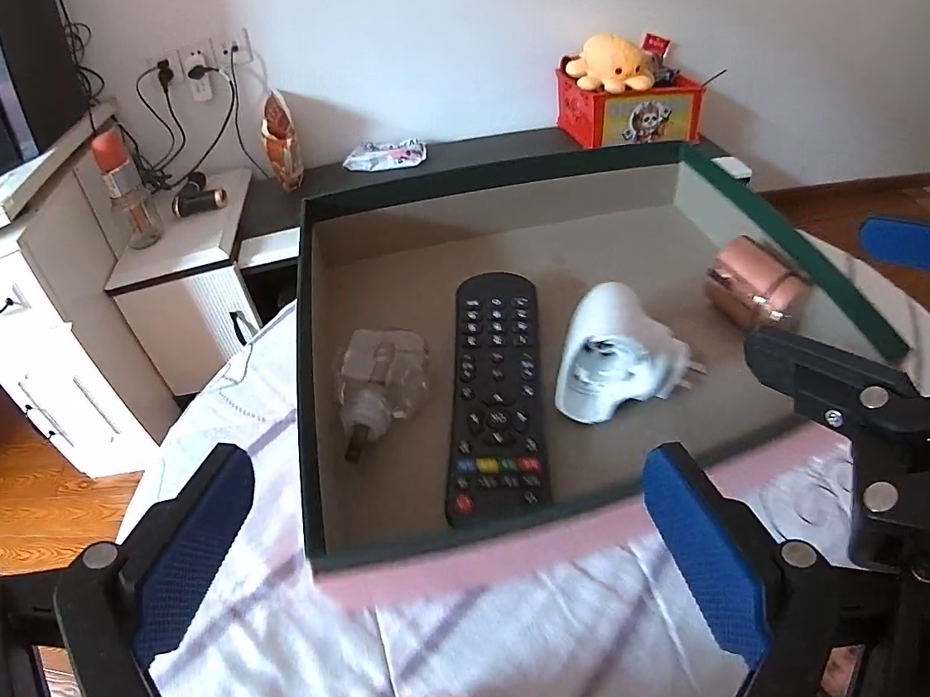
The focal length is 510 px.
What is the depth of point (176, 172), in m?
1.114
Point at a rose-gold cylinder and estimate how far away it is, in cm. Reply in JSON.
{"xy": [755, 290], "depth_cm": 23.8}
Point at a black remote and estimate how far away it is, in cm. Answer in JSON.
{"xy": [498, 398], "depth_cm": 22.8}
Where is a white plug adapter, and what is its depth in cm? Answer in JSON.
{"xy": [610, 357], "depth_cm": 21.9}
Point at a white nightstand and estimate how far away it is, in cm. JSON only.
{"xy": [184, 249], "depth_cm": 92.6}
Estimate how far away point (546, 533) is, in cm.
15.3
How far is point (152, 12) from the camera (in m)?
0.874
